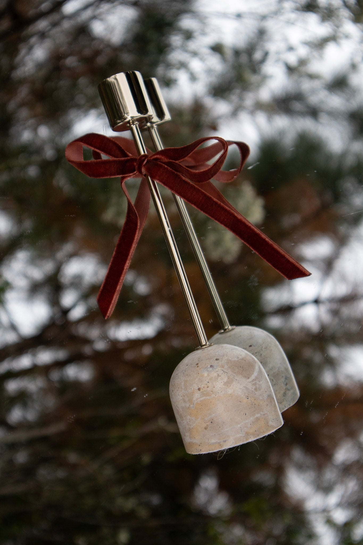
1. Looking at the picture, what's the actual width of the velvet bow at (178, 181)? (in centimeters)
15.6 centimetres wide.
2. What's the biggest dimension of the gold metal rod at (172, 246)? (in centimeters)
About 13.4 centimetres, I think.
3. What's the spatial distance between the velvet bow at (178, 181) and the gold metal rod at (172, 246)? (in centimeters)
Estimated: 3.7 centimetres.
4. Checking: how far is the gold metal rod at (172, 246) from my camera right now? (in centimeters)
Roughly 38.8 centimetres.
